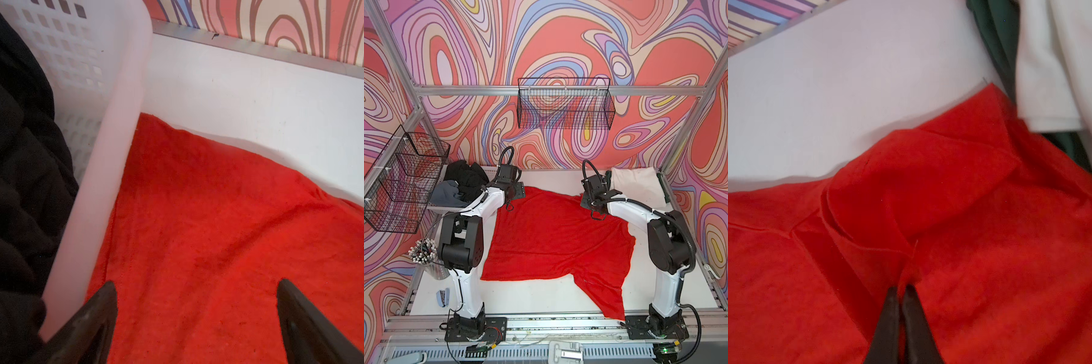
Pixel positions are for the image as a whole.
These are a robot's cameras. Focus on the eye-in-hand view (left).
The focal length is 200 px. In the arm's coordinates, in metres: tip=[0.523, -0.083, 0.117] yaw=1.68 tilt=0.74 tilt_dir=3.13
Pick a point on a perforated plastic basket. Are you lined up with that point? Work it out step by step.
Perforated plastic basket: at (103, 158)
Going straight down, the gripper lands at: (178, 267)
Gap right in the image ≈ -0.044 m
Gap up in the image ≈ 0.060 m
Image right, in the arm's axes = (cos(yaw), sin(yaw)) = (cos(1.68), sin(1.68)) = (-0.109, 0.994)
Image up, in the arm's axes = (-sin(yaw), cos(yaw)) = (-0.994, -0.109)
Move = gap right · image right + gap up · image up = -0.044 · (-0.109, 0.994) + 0.060 · (-0.994, -0.109) = (-0.055, -0.050) m
New position = tip + move = (0.523, -0.083) + (-0.055, -0.050) = (0.468, -0.133) m
Length of the move = √((-0.055)² + (-0.050)²) = 0.074 m
Lined up (within 0.02 m)? 0.074 ≥ 0.02, so no
